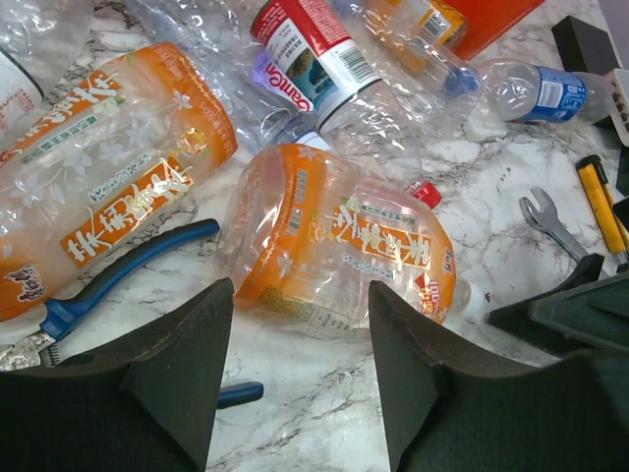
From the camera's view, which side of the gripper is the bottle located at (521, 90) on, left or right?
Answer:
right
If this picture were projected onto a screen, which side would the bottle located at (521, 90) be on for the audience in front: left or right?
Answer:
right
